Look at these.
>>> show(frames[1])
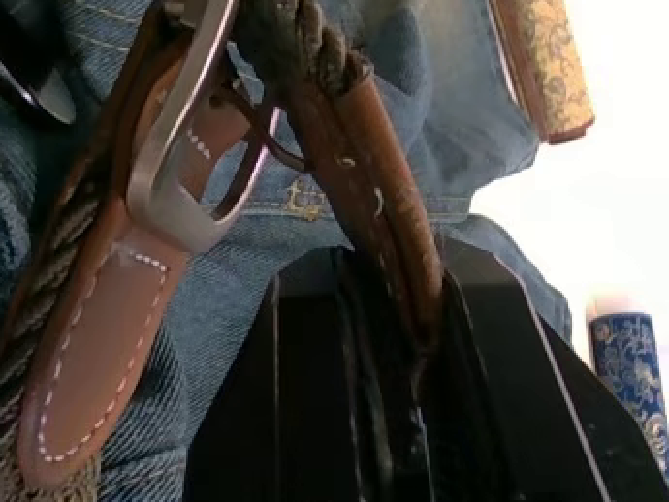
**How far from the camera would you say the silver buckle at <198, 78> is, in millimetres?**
It's 73 mm away.

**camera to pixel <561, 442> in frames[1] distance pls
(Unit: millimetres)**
About 63 mm.

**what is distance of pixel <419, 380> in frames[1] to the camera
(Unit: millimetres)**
It's about 75 mm away.

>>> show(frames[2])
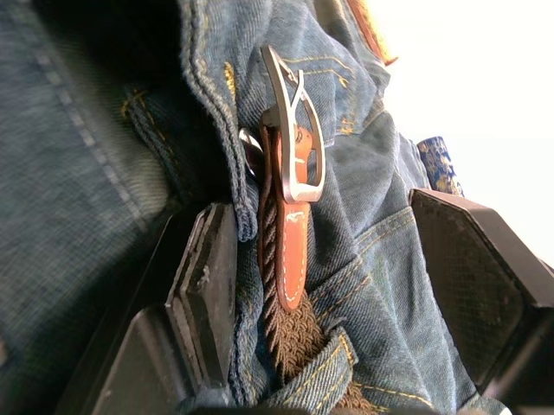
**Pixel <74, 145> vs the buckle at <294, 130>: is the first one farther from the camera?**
no

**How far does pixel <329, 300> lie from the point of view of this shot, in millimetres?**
Looks like 115 mm.

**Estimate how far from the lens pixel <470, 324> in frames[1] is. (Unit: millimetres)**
Estimated at 71 mm.

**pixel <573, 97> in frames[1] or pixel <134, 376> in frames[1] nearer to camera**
The nearer one is pixel <134, 376> in frames[1].

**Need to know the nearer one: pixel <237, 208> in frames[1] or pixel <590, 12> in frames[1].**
Pixel <237, 208> in frames[1] is the nearer one.

